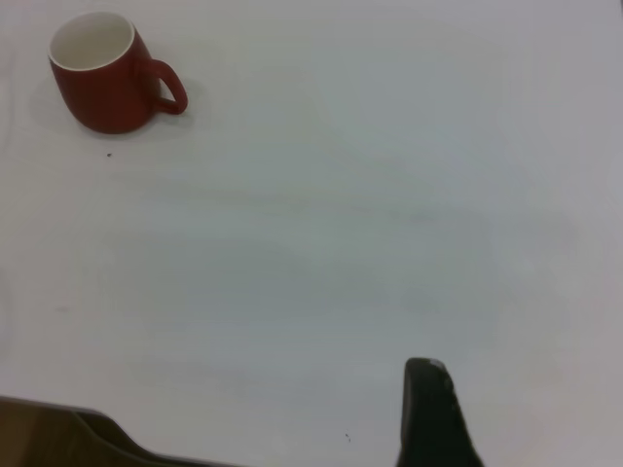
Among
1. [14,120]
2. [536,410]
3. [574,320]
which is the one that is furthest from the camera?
[14,120]

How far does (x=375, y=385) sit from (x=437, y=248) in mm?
138

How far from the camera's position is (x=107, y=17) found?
0.544 metres

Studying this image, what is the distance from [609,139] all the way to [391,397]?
337 mm

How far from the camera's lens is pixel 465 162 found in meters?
0.573

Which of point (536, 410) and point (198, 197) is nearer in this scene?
point (536, 410)

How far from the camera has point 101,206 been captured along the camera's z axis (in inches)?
22.21

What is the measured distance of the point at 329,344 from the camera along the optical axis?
488 millimetres

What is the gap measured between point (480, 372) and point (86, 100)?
0.423m

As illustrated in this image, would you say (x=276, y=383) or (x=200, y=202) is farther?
(x=200, y=202)

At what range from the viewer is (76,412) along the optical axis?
469 mm

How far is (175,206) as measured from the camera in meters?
0.561

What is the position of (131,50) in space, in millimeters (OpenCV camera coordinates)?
(-154, -167, 527)

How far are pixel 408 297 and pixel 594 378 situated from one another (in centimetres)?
15.5

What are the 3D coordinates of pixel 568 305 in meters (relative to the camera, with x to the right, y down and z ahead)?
(0.218, 0.056, 0.498)

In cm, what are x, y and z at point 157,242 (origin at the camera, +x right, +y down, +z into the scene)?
(-13.6, 0.4, 54.3)

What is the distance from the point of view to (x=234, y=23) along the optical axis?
0.681 meters

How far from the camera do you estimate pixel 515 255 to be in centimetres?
52.2

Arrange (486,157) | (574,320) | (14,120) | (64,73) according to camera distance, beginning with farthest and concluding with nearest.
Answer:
(14,120) → (486,157) → (64,73) → (574,320)

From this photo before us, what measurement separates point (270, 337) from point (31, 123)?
1.140ft

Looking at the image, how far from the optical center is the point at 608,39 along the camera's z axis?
0.647 metres

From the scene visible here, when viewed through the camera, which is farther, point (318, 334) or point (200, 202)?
point (200, 202)

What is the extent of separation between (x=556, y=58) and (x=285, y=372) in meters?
0.440
